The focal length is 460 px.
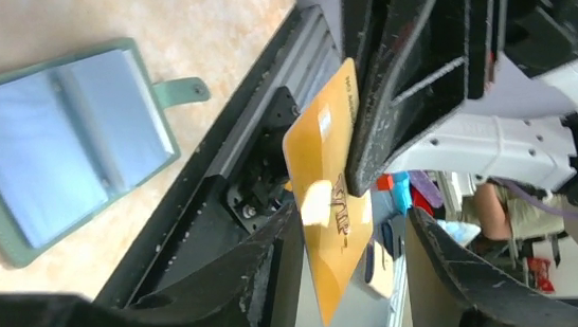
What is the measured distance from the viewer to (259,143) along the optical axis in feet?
1.683

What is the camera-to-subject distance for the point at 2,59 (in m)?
0.296

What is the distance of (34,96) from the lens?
301 millimetres

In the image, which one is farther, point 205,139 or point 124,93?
point 205,139

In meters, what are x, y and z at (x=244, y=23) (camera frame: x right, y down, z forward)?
(-0.050, -0.161, 0.537)

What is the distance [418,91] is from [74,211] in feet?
0.777

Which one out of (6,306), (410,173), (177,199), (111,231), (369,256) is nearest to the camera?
(6,306)

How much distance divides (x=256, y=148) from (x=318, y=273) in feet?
1.153

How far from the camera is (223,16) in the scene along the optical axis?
0.503 metres

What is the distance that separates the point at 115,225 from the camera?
0.351 m

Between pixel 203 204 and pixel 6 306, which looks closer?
pixel 6 306

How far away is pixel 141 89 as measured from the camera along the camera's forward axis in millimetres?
377

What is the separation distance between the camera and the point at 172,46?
42.6 cm

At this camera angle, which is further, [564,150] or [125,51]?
[564,150]

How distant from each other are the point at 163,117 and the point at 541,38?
0.291 metres

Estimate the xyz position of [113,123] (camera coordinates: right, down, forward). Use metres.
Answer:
(-0.124, -0.029, 0.348)

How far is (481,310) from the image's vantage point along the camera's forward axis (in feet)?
0.216

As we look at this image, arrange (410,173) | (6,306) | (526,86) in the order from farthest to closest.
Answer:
(410,173) > (526,86) > (6,306)

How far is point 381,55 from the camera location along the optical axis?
0.550ft

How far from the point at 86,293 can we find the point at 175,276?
81mm

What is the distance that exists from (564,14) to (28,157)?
1.093 ft

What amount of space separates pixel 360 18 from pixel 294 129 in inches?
2.38

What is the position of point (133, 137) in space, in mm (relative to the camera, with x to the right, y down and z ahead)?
(-115, -20, 363)
